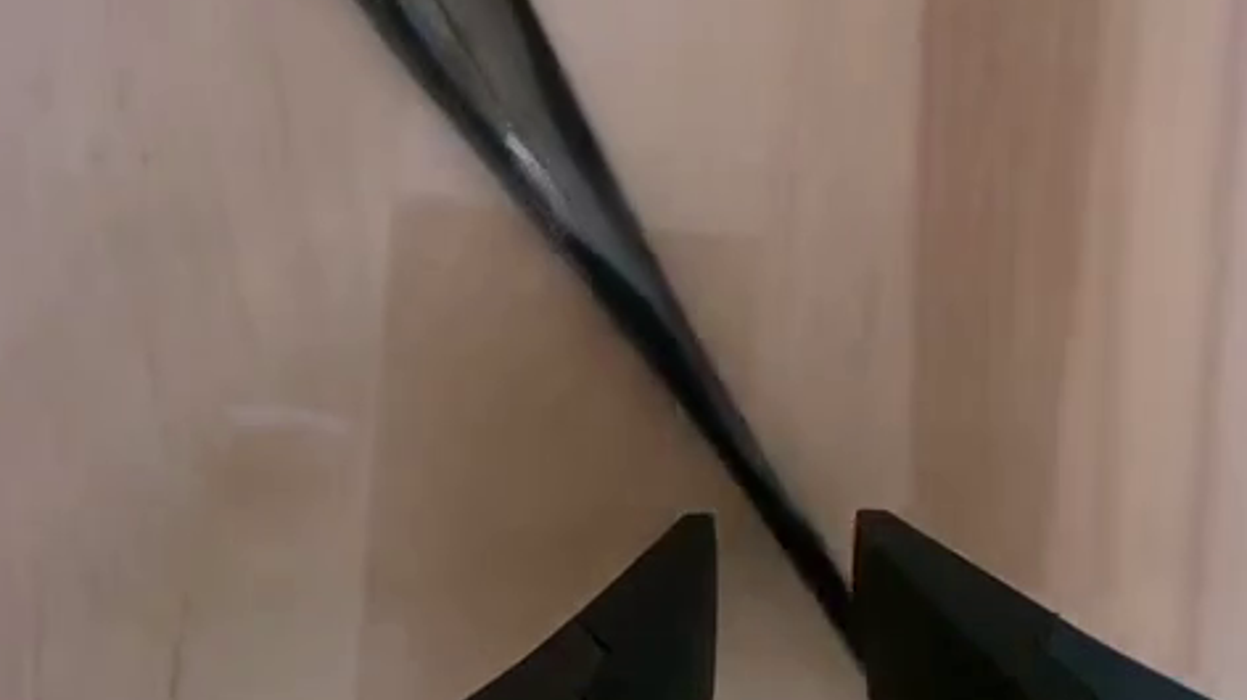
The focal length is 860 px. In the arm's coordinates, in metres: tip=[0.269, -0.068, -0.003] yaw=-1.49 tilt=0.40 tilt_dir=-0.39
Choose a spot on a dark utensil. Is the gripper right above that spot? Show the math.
Dark utensil: at (566, 194)
Going straight down, the gripper lands at: (785, 533)
Error right in the picture ≈ -0.029 m
Error up in the picture ≈ 0.043 m
Picture right, in the arm's axes = (cos(yaw), sin(yaw)) = (cos(-1.49), sin(-1.49)) = (0.081, -0.997)
Picture up, in the arm's axes = (-sin(yaw), cos(yaw)) = (0.997, 0.081)
Move = error right · picture right + error up · picture up = -0.029 · (0.081, -0.997) + 0.043 · (0.997, 0.081) = (0.041, 0.032) m
Target = tip + move = (0.269, -0.068) + (0.041, 0.032) = (0.310, -0.036) m
Distance to move = √(0.041² + 0.032²) = 0.052 m
Lined up (within 0.02 m)? 0.052 ≥ 0.02, so no
